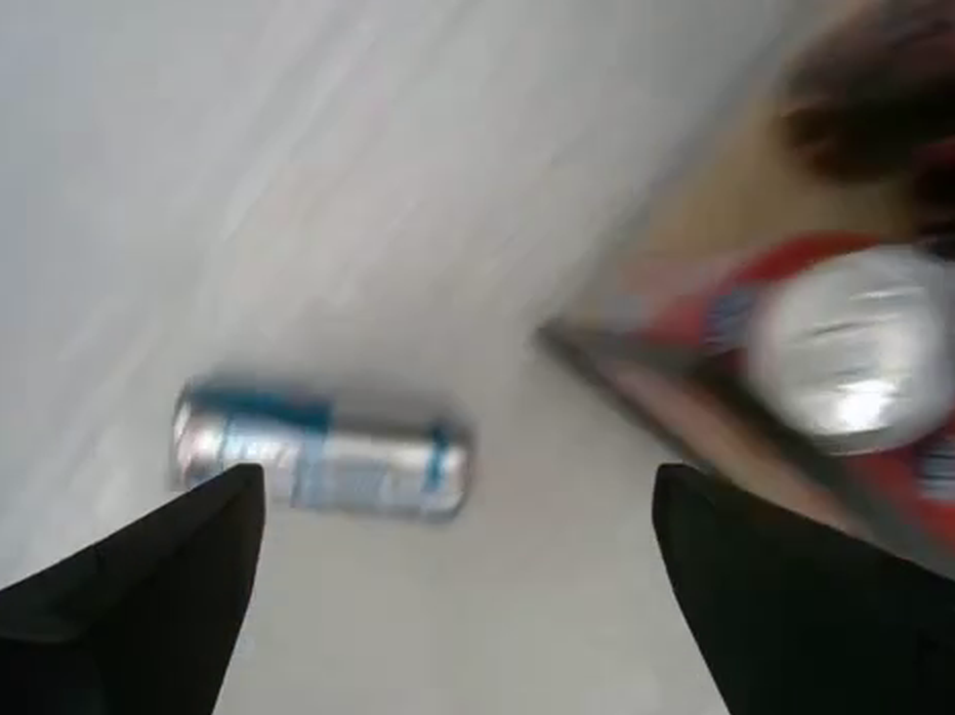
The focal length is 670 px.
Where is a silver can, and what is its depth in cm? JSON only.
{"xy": [357, 457], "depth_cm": 30.9}
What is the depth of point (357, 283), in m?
0.343
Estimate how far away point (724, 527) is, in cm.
8.6
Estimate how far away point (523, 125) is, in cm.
33.7
